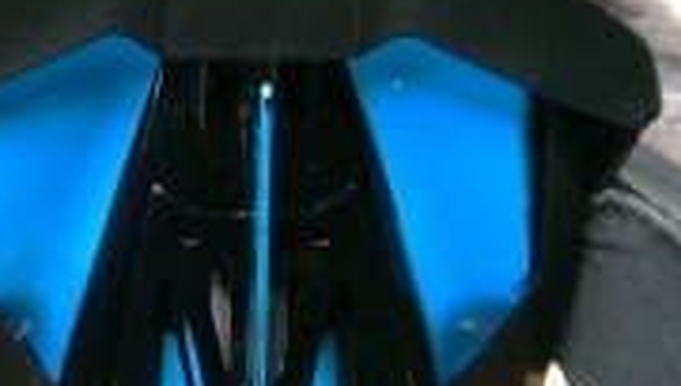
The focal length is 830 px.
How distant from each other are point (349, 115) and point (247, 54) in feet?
0.038

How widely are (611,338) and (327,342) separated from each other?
2.6 cm

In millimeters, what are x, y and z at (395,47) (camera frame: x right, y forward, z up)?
(4, 72, 13)

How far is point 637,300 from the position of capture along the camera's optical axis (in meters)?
0.081

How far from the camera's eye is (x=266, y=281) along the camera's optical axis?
77 mm

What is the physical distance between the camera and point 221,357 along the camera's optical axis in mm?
79

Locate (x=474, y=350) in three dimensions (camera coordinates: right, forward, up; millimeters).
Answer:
(12, 84, -15)

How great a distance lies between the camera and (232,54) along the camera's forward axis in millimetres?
67

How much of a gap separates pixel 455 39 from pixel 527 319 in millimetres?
29

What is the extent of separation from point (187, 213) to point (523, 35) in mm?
33

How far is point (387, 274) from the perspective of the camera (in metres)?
0.079

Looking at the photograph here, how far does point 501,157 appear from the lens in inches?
3.09

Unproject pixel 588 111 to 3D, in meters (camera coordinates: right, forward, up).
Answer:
(0.020, 0.076, 0.007)

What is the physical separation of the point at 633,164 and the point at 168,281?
4.6 centimetres

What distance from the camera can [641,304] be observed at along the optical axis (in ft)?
0.266

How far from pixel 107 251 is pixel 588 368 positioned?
0.159ft

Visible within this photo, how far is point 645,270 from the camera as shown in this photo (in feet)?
0.261

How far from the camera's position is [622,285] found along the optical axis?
3.25 inches
